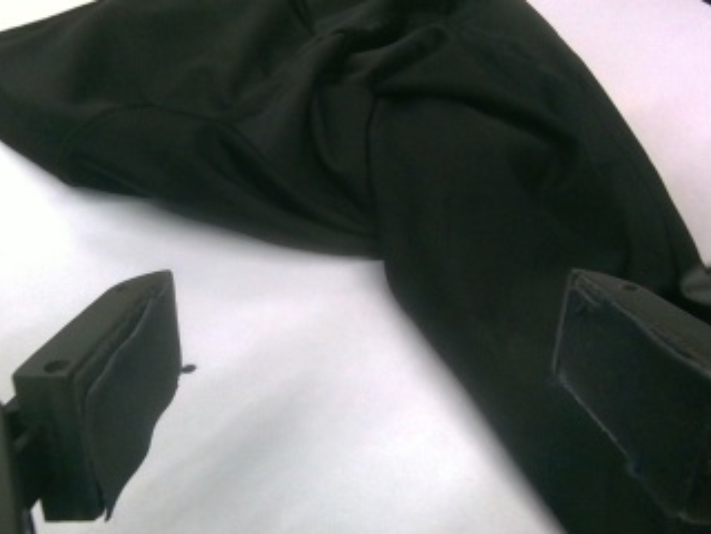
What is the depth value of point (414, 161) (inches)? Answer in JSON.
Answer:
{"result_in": 7.8}
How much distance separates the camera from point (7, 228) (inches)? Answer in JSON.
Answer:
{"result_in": 6.5}
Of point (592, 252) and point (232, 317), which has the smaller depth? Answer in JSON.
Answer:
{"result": "point (232, 317)"}
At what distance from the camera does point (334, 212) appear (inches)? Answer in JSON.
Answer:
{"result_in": 7.6}
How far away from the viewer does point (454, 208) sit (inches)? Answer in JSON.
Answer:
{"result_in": 7.6}
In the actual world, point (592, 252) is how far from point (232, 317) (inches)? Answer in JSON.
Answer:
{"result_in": 5.7}
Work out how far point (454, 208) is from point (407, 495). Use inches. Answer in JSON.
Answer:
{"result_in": 4.1}
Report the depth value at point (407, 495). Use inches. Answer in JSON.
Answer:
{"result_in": 5.8}
